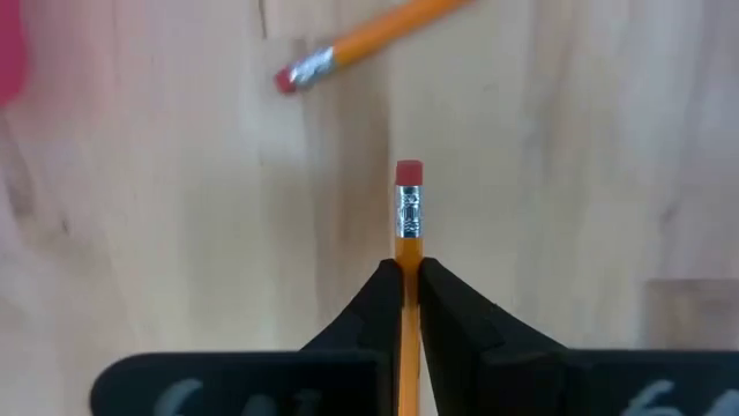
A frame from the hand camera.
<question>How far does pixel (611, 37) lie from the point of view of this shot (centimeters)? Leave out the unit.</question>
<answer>11.5</answer>
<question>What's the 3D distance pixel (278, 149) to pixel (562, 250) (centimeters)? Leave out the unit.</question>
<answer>10.4</answer>
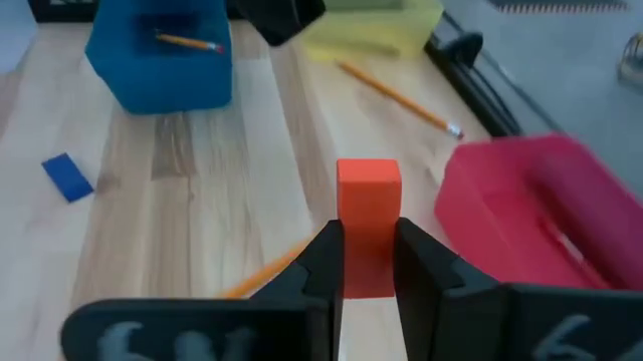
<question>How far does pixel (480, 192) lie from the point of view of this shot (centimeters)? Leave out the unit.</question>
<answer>30.9</answer>
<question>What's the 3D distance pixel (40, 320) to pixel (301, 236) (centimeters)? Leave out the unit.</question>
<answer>18.1</answer>
